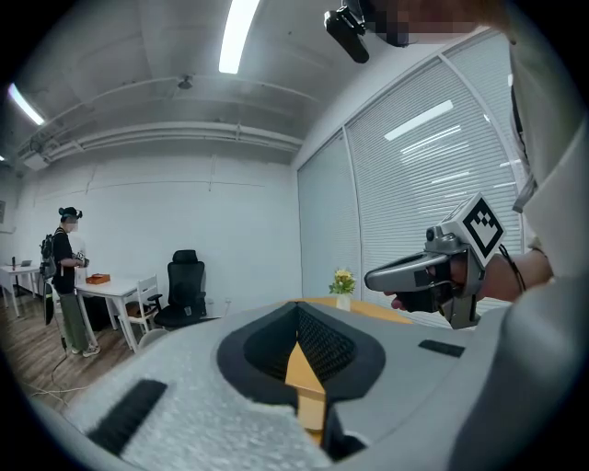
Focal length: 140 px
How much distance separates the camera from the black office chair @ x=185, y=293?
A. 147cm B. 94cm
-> A
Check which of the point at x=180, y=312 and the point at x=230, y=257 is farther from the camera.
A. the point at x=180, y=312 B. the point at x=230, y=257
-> B
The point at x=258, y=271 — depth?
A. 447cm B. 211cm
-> B
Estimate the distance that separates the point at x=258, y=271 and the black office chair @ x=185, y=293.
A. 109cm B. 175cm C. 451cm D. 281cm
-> A
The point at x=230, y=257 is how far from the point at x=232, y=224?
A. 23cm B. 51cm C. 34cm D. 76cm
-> B
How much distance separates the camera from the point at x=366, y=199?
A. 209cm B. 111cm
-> B
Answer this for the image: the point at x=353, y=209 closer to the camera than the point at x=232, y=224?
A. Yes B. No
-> A
